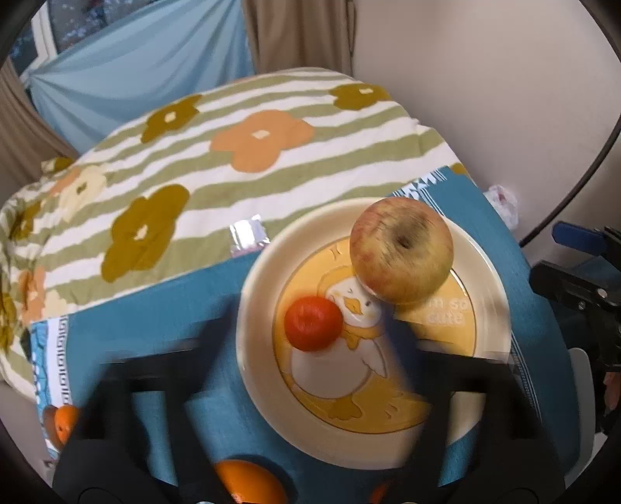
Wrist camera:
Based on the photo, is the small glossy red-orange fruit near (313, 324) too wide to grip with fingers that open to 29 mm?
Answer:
Yes
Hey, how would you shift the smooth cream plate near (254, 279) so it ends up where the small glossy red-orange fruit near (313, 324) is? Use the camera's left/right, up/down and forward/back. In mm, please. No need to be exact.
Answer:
39 mm to the right, 26 mm down and 13 mm back
